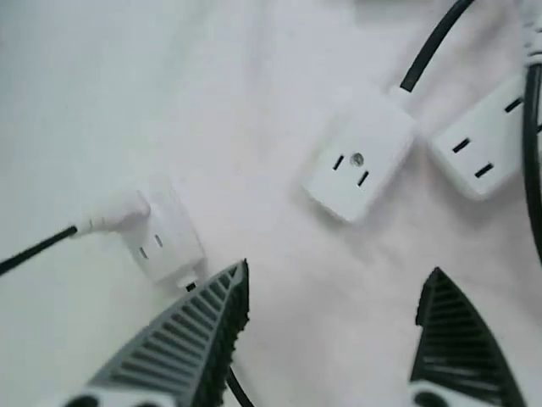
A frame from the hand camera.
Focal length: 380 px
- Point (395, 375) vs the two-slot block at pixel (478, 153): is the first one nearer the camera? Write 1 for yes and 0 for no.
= 0
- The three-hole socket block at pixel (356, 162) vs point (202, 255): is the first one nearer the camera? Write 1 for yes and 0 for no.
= 1
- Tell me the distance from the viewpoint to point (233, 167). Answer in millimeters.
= 200
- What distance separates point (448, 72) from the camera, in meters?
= 0.16
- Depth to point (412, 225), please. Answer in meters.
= 0.17
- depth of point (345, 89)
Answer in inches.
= 7
